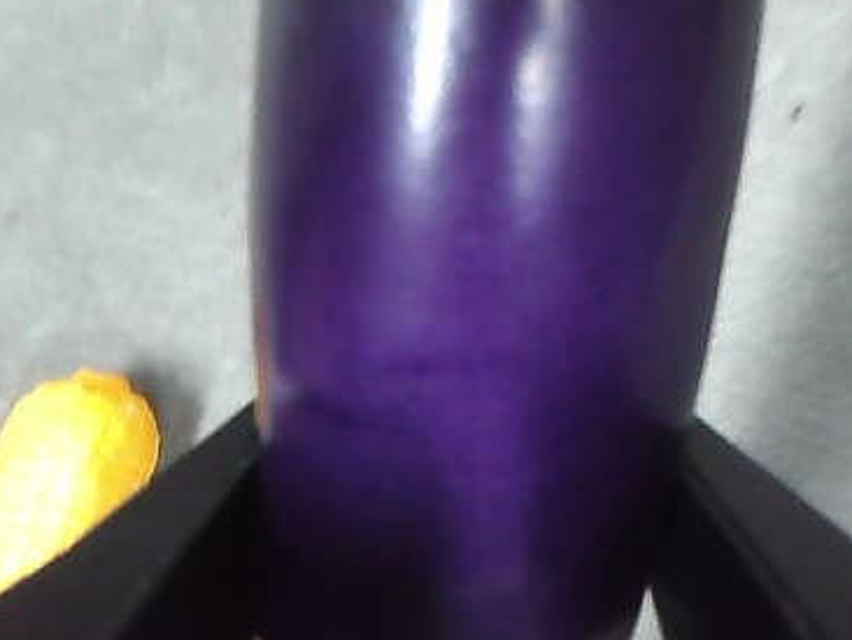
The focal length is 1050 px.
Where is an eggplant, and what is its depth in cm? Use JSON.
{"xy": [510, 22], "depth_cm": 7.0}
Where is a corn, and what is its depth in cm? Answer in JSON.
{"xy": [75, 452], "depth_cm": 29.8}
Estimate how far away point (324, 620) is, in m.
0.087
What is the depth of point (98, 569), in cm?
8.1
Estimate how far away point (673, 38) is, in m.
0.073
